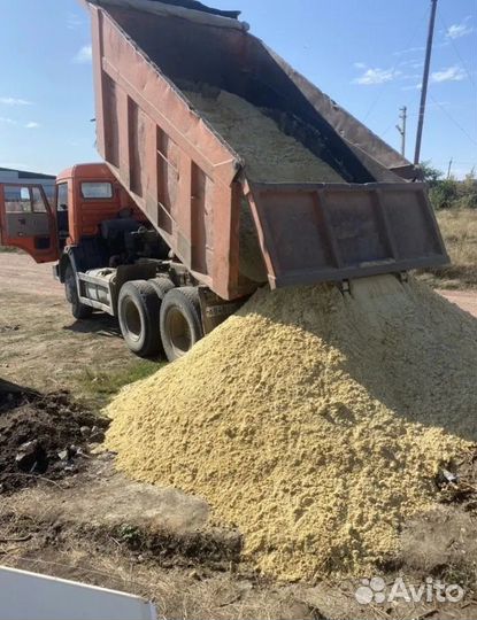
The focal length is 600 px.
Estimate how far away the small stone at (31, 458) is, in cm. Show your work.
Opposite edges: (33, 439), (33, 473)
Physical span ~ 25.5 cm
Apparent span = 473 - 439 = 34 px
Depth = focal length * physical span / apparent span = 600 * 25.5 / 34 = 450.0 cm
